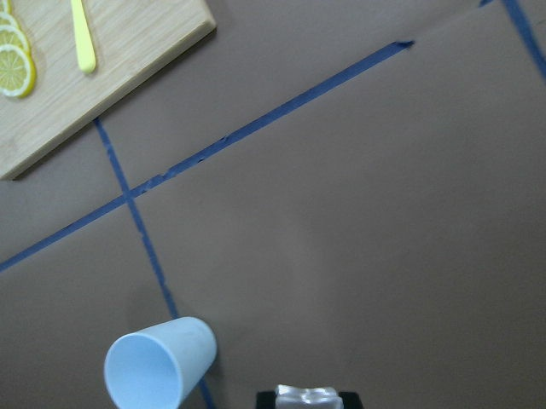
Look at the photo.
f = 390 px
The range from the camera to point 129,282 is 43.3 cm.
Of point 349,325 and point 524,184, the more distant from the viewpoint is point 349,325.
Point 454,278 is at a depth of 32.1 cm.
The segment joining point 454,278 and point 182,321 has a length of 25.1 cm.
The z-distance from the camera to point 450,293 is 32.3 cm.
